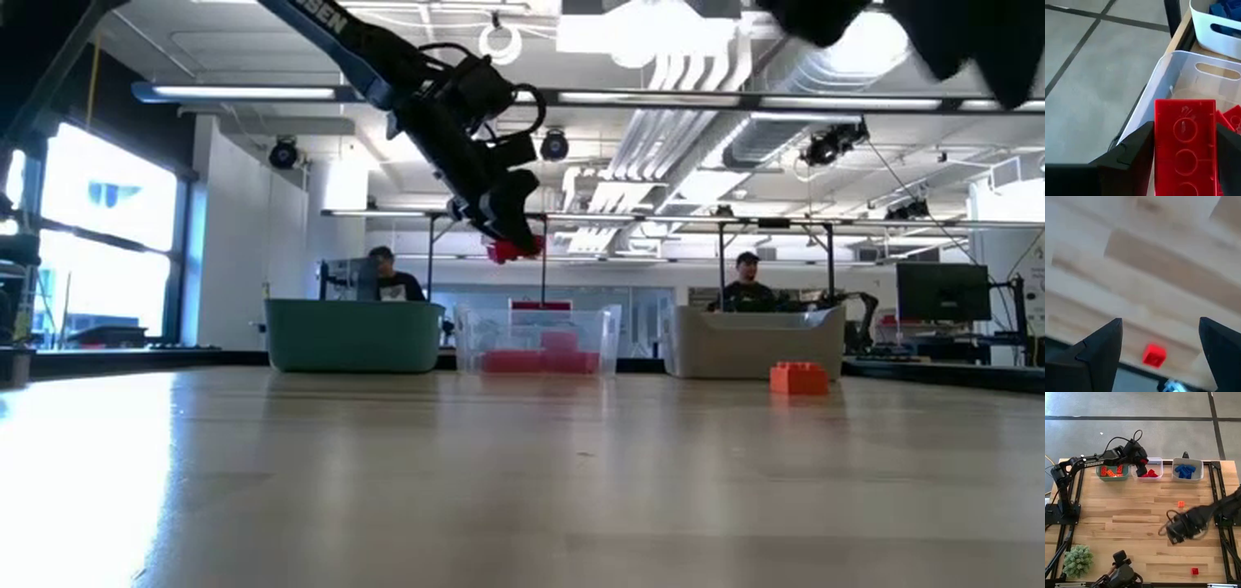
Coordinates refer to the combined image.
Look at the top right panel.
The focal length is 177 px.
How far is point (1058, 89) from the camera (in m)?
1.481
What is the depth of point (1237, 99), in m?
0.258
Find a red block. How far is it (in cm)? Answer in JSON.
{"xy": [1186, 142], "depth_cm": 8.9}
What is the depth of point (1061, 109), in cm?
138.5
